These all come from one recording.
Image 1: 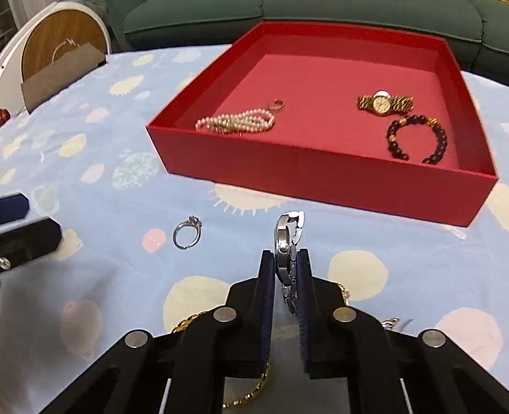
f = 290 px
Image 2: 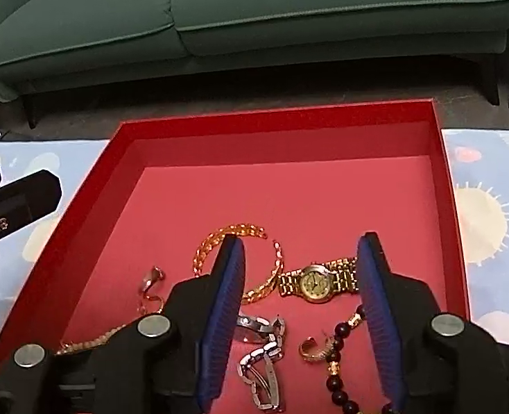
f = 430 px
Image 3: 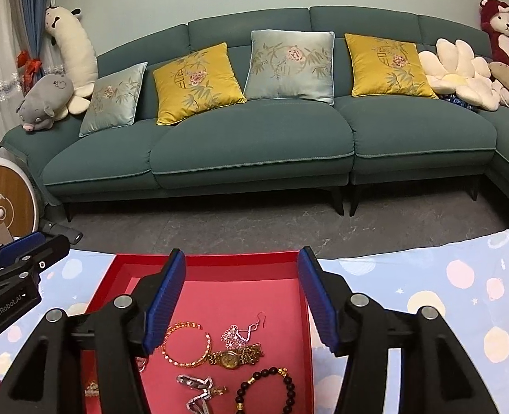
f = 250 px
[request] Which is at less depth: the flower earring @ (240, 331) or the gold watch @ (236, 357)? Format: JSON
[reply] {"result": "gold watch"}
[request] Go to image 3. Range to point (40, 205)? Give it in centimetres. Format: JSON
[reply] {"result_cm": 101.3}
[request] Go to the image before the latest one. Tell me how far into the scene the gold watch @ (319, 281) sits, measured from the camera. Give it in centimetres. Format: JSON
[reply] {"result_cm": 23.3}
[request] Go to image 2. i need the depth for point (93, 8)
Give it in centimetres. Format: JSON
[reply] {"result_cm": 90.4}
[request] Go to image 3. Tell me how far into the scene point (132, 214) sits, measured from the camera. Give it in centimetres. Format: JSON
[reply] {"result_cm": 117.3}
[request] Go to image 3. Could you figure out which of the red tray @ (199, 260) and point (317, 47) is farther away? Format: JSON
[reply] {"result": "point (317, 47)"}
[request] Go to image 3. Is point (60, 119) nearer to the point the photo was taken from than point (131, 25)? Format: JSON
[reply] {"result": true}
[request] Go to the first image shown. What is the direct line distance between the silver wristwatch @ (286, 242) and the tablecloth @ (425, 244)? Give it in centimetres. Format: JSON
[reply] {"result_cm": 9.9}
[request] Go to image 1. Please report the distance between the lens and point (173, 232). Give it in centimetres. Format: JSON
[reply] {"result_cm": 20.1}
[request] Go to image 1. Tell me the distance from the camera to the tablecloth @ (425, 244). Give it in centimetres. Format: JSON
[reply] {"result_cm": 15.8}
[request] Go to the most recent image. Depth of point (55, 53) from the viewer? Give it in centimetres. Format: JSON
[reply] {"result_cm": 120.5}
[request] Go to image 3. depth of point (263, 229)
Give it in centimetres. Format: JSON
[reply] {"result_cm": 97.1}
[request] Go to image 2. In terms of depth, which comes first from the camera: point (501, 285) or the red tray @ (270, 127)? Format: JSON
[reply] {"result": "point (501, 285)"}
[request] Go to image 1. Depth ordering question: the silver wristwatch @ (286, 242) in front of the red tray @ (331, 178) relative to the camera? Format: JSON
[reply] {"result": true}
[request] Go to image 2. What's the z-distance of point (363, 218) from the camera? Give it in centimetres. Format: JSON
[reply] {"result_cm": 26.8}
